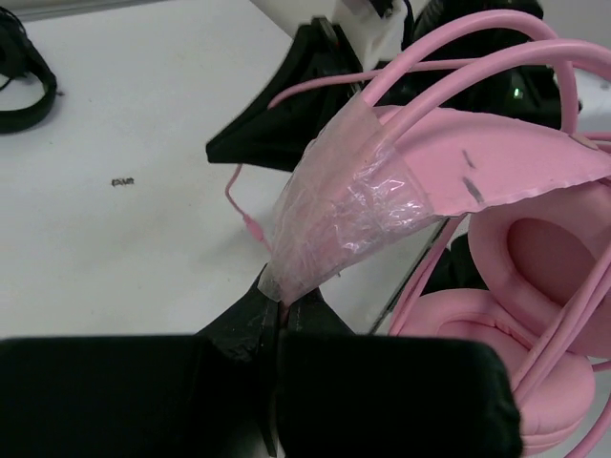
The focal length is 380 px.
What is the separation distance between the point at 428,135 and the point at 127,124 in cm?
54.6

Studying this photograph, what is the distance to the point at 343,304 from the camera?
21.47 inches

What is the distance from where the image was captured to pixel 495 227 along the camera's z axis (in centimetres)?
19.4

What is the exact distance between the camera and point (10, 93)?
1.615 feet

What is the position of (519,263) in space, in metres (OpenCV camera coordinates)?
(0.117, 0.017, 0.203)

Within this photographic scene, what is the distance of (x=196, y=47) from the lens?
70.3 cm

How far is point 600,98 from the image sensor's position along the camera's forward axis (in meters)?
0.293

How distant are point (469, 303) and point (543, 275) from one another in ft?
0.147

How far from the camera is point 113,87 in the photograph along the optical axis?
1.876 ft

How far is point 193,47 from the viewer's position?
700 millimetres

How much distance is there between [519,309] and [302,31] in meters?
0.220

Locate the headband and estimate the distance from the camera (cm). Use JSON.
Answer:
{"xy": [497, 158], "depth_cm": 11.1}

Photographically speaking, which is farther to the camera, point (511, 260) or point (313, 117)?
point (313, 117)

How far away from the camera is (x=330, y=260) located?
0.096m

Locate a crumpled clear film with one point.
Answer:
(335, 204)

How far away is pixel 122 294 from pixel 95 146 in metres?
0.219

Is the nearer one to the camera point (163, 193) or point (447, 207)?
point (447, 207)

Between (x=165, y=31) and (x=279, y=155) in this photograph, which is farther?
(x=165, y=31)

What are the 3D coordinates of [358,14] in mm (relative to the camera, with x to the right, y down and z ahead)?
(32, -132, 225)
